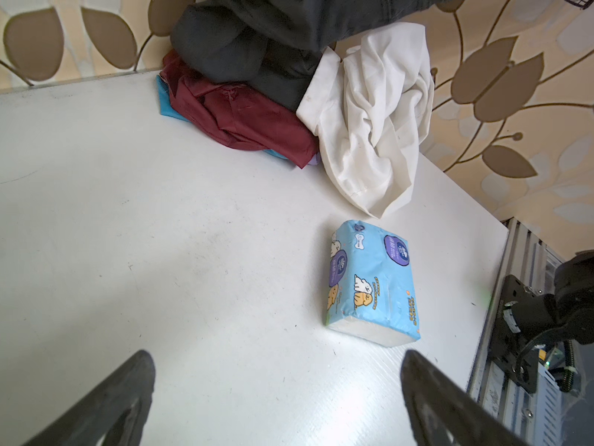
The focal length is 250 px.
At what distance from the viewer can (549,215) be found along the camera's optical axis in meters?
0.625

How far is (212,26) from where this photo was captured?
381 millimetres

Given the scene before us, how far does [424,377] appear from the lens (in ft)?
0.274

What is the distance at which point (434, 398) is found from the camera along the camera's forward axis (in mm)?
78

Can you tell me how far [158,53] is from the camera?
466mm

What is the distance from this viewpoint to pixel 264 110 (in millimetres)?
464

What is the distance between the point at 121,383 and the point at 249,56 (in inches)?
18.07

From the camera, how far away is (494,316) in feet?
1.460

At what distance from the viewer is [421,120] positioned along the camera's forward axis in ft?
1.557

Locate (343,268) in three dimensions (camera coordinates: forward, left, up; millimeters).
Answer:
(325, -58, -54)

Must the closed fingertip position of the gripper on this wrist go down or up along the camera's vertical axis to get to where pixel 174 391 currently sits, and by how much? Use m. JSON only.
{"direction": "down", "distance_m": 0.101}

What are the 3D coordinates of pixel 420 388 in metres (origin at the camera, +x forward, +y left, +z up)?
(0.085, -0.040, -0.051)

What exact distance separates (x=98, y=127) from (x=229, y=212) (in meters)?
0.232

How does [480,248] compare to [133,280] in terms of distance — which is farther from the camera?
[480,248]

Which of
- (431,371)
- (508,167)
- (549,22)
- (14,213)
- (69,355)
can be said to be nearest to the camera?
(431,371)

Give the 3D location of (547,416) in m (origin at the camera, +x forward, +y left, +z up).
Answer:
(0.377, -0.350, -0.253)

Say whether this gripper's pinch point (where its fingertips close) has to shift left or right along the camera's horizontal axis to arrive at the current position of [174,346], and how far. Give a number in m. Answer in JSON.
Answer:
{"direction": "left", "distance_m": 0.120}

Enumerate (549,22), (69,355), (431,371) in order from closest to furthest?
(431,371) < (69,355) < (549,22)

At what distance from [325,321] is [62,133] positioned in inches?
17.10

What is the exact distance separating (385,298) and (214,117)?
1.265ft

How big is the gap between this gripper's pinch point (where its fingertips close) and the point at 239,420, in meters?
0.202

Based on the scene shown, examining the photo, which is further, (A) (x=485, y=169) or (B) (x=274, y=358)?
(A) (x=485, y=169)

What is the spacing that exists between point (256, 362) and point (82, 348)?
0.169 metres

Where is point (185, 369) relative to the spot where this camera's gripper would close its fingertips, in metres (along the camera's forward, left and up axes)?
(0.150, 0.105, -0.088)

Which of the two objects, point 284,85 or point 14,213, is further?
point 284,85

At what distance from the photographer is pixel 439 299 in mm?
421

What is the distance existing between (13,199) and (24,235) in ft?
0.163
